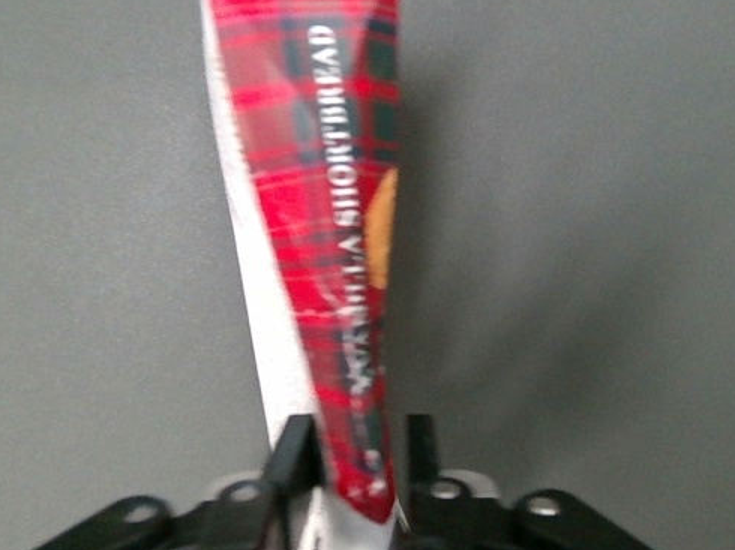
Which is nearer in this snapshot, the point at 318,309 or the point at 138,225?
the point at 318,309

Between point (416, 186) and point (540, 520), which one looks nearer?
point (540, 520)

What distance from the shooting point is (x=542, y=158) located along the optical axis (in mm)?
222

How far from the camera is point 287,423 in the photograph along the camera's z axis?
15.4cm

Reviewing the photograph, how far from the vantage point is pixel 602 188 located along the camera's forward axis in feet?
0.73

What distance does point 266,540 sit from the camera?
10.8 centimetres

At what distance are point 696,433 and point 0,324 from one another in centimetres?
28.5

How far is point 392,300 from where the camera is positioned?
0.23m

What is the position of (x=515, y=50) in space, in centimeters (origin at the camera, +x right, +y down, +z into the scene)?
(5.7, -8.6, 21.7)

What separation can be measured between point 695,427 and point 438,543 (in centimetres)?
19.0

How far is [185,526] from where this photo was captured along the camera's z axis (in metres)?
0.12

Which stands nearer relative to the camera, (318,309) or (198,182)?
(318,309)

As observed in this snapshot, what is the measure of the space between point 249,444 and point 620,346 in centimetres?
15.6

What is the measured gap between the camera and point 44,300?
0.23 m

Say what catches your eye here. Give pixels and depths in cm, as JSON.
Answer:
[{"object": "red cookie box", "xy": [326, 210], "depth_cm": 12.2}]

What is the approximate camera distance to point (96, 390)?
239 mm

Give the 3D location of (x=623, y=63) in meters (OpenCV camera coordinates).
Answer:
(0.099, -0.082, 0.216)
